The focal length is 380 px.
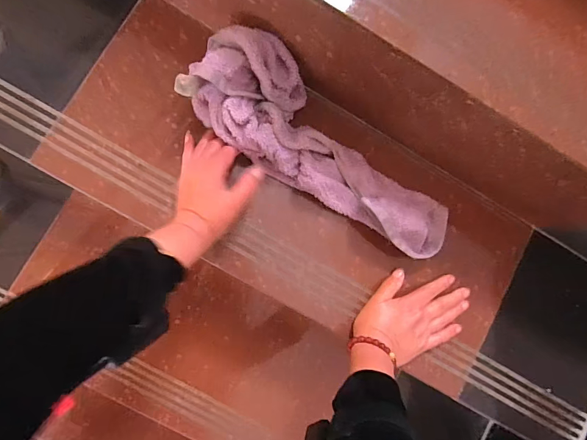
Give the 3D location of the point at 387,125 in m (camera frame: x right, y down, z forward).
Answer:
(0.117, -0.119, 0.485)

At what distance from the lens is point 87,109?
0.443 meters

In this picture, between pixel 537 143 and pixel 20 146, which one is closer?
pixel 537 143

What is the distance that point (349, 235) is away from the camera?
0.493 m

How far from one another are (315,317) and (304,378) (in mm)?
201

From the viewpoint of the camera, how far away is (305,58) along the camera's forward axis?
431 millimetres

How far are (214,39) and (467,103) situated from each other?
26.9 cm

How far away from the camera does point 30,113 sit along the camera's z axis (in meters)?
0.436

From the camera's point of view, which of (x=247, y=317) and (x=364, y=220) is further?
(x=247, y=317)

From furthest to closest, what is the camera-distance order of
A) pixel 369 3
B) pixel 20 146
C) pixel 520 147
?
pixel 20 146 → pixel 520 147 → pixel 369 3

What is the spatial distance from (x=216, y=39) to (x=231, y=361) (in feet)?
1.532

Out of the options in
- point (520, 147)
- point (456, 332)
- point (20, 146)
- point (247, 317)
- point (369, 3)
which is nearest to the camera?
point (369, 3)

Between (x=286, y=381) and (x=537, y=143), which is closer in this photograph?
(x=537, y=143)

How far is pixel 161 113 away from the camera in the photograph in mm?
459

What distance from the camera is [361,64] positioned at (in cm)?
40.3

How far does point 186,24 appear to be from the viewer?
476mm

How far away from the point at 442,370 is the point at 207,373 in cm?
34.6

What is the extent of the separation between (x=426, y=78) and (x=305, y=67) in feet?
0.463

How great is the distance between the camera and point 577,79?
37.8cm

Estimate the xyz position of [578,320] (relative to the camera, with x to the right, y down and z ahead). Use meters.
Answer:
(0.401, 0.142, 0.556)

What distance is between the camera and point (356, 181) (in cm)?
46.5

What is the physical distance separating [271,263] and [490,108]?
0.929 feet

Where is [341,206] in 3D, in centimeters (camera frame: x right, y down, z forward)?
(5.8, -1.6, 47.2)
